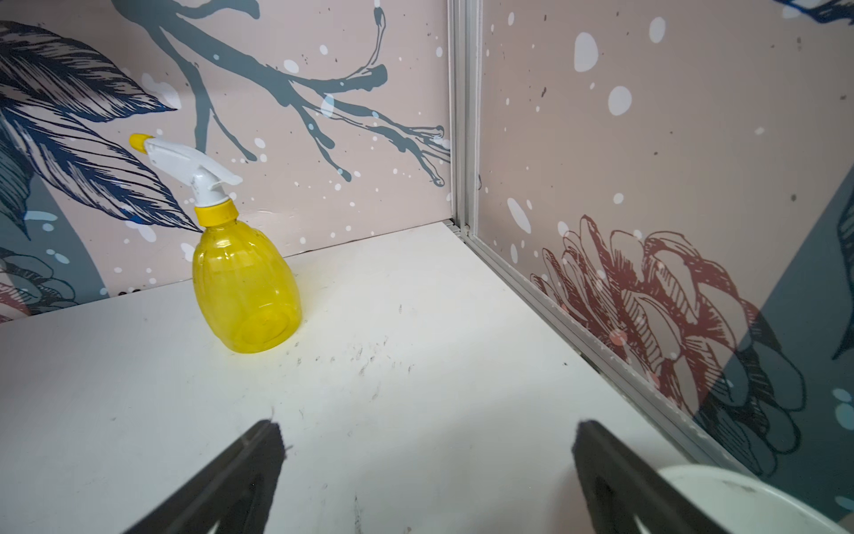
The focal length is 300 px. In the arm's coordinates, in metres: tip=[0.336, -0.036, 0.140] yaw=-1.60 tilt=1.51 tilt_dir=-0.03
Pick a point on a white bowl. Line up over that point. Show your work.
White bowl: at (739, 503)
Going straight down, the gripper lands: below the image
Gap right in the image ≈ 0.148 m
Gap up in the image ≈ 0.015 m
Image right, in the arm's axes = (cos(yaw), sin(yaw)) = (cos(-1.60), sin(-1.60)) = (-0.029, -1.000)
Image up, in the arm's axes = (-sin(yaw), cos(yaw)) = (1.000, -0.029)
Move = gap right × image right + gap up × image up = 0.148 × (-0.029, -1.000) + 0.015 × (1.000, -0.029) = (0.011, -0.148) m
Goal = tip + move = (0.336, -0.036) + (0.011, -0.148) = (0.347, -0.184) m
Length of the move = √(0.011² + (-0.148)²) = 0.148 m
Lined up before moving (within 0.02 m)? 0.148 ≥ 0.02, so no
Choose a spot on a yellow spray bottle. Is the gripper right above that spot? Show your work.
Yellow spray bottle: at (247, 297)
Going straight down, the gripper lands: below the image
Gap right in the image ≈ -0.174 m
Gap up in the image ≈ 0.170 m
Image right, in the arm's axes = (cos(yaw), sin(yaw)) = (cos(-1.60), sin(-1.60)) = (-0.029, -1.000)
Image up, in the arm's axes = (-sin(yaw), cos(yaw)) = (1.000, -0.029)
Move = gap right × image right + gap up × image up = -0.174 × (-0.029, -1.000) + 0.170 × (1.000, -0.029) = (0.175, 0.169) m
Goal = tip + move = (0.336, -0.036) + (0.175, 0.169) = (0.511, 0.133) m
Length of the move = √(0.175² + 0.169²) = 0.243 m
Lined up (within 0.02 m)? 0.243 ≥ 0.02, so no
